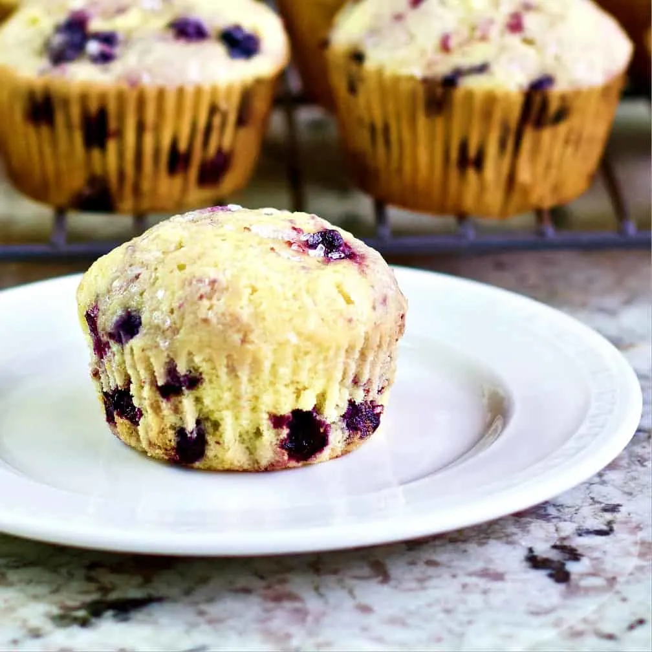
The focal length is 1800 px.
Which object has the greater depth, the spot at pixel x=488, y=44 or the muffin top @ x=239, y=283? the spot at pixel x=488, y=44
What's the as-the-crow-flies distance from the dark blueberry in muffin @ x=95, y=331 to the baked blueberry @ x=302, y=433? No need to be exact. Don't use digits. five centimetres
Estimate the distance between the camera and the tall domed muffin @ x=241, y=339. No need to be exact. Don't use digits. thirty-seven centimetres
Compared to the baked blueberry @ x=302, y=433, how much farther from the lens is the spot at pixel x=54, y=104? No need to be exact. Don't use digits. fourteen centimetres
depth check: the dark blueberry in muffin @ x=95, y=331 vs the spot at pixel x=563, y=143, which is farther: the spot at pixel x=563, y=143
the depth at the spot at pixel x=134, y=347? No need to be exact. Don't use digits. thirty-eight centimetres
